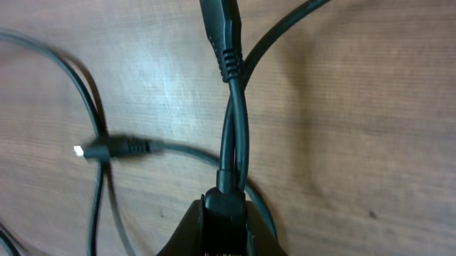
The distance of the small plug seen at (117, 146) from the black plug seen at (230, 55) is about 11 cm.
